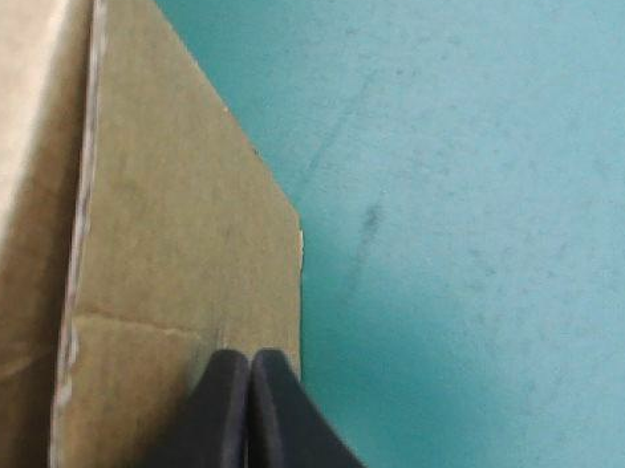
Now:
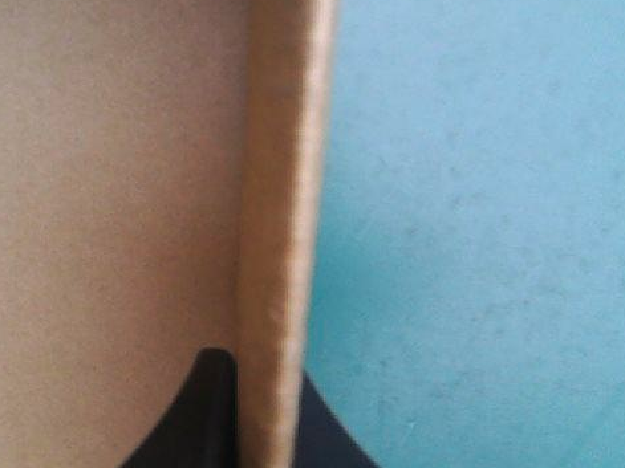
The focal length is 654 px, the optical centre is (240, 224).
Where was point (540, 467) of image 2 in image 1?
[304, 159]
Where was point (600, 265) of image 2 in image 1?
[331, 22]
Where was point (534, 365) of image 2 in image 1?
[295, 90]
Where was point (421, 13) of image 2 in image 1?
out of view
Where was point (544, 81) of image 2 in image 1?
out of view
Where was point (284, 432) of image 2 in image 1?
moved
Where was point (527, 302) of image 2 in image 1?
[289, 50]
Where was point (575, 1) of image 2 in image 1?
out of view
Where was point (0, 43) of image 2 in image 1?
out of view
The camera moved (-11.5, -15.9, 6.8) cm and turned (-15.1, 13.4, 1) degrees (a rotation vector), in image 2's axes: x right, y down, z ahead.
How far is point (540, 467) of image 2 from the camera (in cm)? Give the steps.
Match in image 1: (304, 159)
Lens distortion: small
Corrected for the turn = (304, 159) rotated by (15.1, -13.4, -1) degrees = (146, -26)
Parallax in y = -26 − 467 = -493 px
Pixels from centre = -26 − 224 = -250 px
Depth = (focal length × move down − pixels from centre × move ahead) / parallax = (654 × (-15.9) − (-250) × 6.8) / (-493) = (-10398.6 − (-1700)) / (-493) = -8698.6 / (-493) = 17.6 cm
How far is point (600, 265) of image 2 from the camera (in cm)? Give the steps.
Match in image 1: (331, 22)
Lens distortion: small
Corrected for the turn = (331, 22) rotated by (15.1, -13.4, -1) degrees = (173, -188)
Parallax in y = -188 − 265 = -453 px
Pixels from centre = -188 − 224 = -412 px
Depth = (focal length × move down − pixels from centre × move ahead) / parallax = (654 × (-15.9) − (-412) × 6.8) / (-453) = (-10398.6 − (-2801.6)) / (-453) = -7597 / (-453) = 16.8 cm
